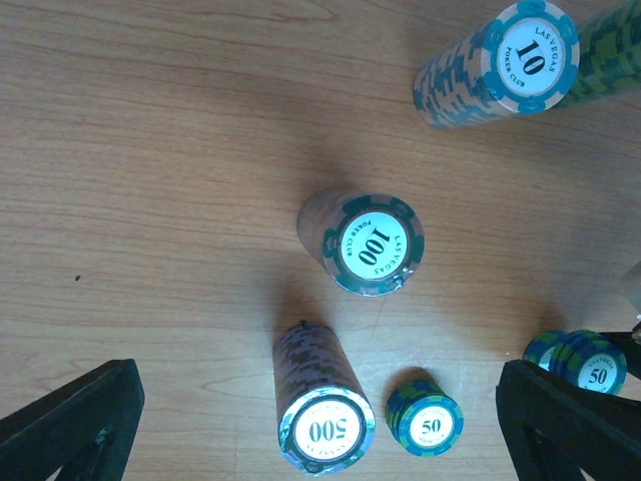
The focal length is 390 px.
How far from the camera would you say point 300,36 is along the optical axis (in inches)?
7.61

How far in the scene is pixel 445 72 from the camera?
169mm

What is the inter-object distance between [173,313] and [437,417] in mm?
158

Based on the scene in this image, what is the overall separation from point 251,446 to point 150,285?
111 millimetres

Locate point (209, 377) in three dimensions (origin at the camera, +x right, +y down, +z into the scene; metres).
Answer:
(-0.059, 0.075, 0.217)

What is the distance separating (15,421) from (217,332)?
0.497 ft

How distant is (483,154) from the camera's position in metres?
0.218

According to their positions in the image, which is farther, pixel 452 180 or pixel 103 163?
pixel 452 180

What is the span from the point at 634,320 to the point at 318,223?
0.235 m

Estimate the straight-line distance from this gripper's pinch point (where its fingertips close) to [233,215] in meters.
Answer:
0.127

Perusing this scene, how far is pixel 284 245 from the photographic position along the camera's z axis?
21.0 centimetres

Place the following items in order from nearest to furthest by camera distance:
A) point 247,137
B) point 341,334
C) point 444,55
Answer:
1. point 444,55
2. point 247,137
3. point 341,334

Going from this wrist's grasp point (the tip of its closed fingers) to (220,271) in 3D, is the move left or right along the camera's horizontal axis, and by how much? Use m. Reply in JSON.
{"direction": "left", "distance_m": 0.051}

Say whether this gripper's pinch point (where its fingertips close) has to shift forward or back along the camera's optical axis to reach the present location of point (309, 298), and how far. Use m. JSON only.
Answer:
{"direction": "forward", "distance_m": 0.123}

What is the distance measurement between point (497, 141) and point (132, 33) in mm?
195

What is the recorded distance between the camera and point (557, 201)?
230 millimetres

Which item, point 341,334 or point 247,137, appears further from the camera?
point 341,334

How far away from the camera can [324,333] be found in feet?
0.685

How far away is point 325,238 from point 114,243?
0.387 feet

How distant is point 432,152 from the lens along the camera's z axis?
214mm

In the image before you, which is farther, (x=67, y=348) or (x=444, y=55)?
(x=67, y=348)

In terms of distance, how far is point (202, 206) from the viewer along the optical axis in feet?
0.658

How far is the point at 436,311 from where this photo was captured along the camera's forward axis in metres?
0.231

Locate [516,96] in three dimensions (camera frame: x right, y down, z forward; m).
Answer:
(0.074, -0.054, 0.144)

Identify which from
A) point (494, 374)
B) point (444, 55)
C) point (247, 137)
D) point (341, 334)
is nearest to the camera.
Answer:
point (444, 55)

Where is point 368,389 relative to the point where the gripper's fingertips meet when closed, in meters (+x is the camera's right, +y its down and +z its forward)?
(0.030, 0.053, 0.137)

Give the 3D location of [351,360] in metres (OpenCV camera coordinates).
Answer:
(0.020, 0.068, 0.228)
